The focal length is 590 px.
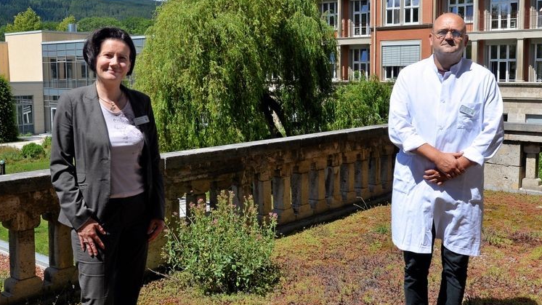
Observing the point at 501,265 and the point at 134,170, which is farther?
the point at 501,265

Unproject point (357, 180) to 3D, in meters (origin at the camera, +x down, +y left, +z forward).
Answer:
(0.36, -1.10, 7.53)

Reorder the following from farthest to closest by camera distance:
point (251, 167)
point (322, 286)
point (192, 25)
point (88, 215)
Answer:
point (192, 25) → point (251, 167) → point (322, 286) → point (88, 215)

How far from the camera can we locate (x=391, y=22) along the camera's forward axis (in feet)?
128

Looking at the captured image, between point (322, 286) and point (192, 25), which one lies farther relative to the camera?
point (192, 25)

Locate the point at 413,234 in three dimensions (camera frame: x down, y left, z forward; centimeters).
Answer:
(48, -85, 351)

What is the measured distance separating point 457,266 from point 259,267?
171 cm

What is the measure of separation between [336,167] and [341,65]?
118ft

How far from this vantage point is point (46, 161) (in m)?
33.9

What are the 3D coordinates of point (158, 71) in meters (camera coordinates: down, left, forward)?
(-1.93, 2.68, 13.94)

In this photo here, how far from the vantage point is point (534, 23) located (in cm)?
3442

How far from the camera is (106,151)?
296 centimetres

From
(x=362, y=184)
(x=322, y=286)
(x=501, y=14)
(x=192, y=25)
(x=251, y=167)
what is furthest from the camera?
(x=501, y=14)

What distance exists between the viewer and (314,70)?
15687 millimetres

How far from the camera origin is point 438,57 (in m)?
3.50

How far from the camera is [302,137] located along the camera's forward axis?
6.42m

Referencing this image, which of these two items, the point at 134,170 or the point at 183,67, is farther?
the point at 183,67

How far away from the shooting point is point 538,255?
542 centimetres

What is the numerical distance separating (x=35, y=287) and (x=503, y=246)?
4171 mm

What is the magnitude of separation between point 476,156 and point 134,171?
1.92 meters

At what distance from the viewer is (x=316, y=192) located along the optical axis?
22.2 ft

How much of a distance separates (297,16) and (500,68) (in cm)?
2463

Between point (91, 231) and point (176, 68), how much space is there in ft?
37.1
